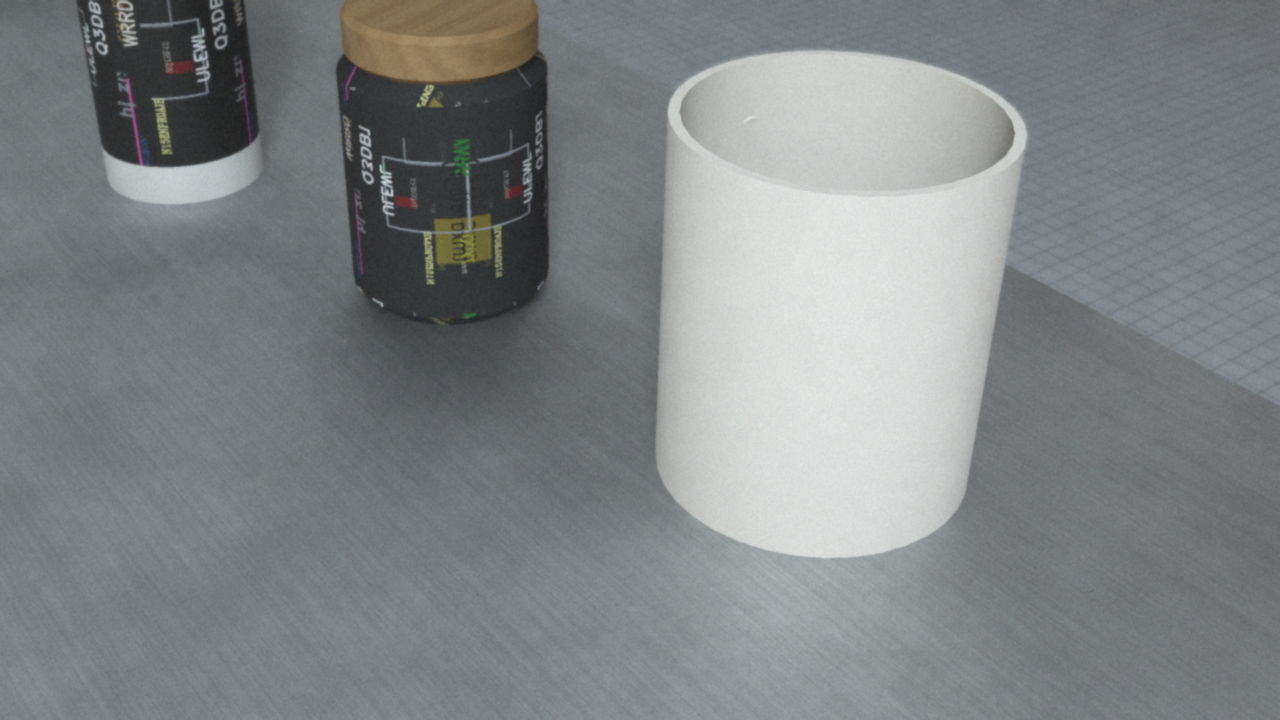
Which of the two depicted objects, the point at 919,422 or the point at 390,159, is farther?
the point at 390,159

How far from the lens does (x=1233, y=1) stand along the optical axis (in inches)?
106.23

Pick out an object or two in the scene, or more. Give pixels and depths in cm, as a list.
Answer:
- mug [829, 295]: 36.8 cm

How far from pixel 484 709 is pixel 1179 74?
7.498 ft

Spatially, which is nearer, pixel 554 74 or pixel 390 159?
pixel 390 159

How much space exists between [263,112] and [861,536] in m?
0.35

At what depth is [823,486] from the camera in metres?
0.40

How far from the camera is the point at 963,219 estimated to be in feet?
1.20

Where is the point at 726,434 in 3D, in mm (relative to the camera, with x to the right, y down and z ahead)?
(22, 19, 401)

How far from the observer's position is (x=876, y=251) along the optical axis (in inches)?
14.24

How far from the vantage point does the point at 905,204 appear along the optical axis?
0.36m

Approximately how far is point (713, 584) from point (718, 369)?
5.6 centimetres

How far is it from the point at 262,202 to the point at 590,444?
7.72 inches

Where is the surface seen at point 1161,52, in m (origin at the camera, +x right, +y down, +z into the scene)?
(0.837, -0.494, 2.484)

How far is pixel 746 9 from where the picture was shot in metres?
2.60

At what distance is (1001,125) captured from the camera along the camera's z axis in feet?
1.31

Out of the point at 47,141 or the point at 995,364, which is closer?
the point at 995,364

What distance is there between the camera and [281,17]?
73.9 cm
